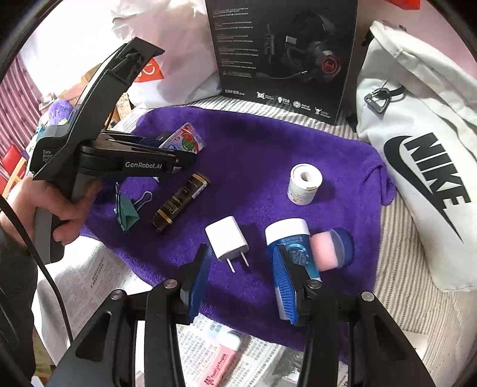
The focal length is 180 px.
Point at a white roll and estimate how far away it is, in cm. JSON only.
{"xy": [304, 185], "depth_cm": 15.6}
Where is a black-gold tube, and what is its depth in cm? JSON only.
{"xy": [180, 202], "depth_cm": 18.2}
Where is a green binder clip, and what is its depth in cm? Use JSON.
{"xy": [128, 208], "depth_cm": 18.1}
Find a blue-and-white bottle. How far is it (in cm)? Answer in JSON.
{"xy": [291, 241], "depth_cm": 12.7}
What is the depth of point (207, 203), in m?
0.190
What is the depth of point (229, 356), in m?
0.110
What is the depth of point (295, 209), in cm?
17.7
